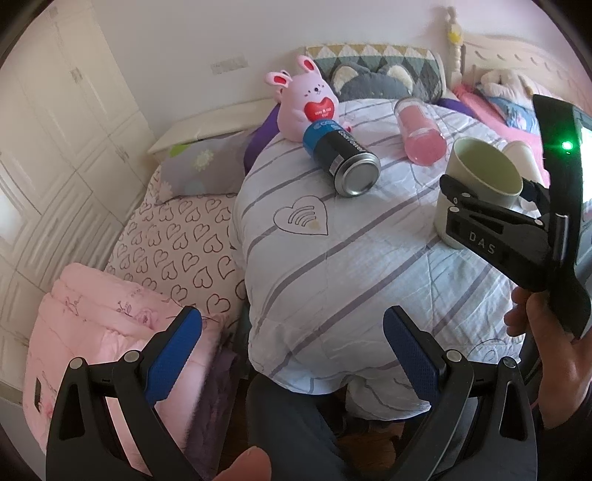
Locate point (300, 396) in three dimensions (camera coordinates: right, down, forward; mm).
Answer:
(18, 277, 345)

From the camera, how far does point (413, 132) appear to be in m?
0.252

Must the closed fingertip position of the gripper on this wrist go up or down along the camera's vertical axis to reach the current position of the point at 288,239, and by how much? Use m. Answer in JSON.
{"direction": "up", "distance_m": 0.038}

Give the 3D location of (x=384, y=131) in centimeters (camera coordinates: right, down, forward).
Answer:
(16.7, -19.8, 34.9)

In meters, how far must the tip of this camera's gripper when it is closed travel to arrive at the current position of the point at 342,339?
0.092

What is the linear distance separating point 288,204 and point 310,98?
0.609 ft

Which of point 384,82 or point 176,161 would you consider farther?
point 176,161

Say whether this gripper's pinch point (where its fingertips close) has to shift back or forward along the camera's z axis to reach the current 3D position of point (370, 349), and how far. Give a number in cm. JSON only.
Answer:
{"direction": "forward", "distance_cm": 4.7}

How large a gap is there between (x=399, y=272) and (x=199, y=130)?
4.609ft

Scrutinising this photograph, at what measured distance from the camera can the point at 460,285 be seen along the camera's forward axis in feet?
0.577

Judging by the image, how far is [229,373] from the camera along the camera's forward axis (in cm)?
54.2

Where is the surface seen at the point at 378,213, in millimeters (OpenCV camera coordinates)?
(101, -33, 247)

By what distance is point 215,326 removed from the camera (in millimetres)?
544

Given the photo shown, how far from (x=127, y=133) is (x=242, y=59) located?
42.77 inches

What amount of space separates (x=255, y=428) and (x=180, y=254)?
0.743m

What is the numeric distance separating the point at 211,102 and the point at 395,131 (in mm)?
1461

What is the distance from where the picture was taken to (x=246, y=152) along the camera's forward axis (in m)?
0.694

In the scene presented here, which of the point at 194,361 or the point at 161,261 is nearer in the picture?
the point at 194,361

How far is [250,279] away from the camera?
278 mm

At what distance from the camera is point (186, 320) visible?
0.304ft

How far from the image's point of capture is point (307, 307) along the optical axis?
0.211m

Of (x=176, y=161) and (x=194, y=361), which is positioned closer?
(x=194, y=361)

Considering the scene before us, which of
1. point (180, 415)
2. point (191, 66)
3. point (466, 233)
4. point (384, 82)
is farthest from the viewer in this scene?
point (191, 66)

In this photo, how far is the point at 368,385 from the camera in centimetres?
27.4

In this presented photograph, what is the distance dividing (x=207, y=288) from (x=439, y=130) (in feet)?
2.562

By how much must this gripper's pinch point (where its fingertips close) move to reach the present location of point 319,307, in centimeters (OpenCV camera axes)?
(2.7, 2.5, 7.5)

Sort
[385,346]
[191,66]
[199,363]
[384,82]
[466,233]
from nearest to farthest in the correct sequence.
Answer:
[466,233] < [385,346] < [199,363] < [384,82] < [191,66]
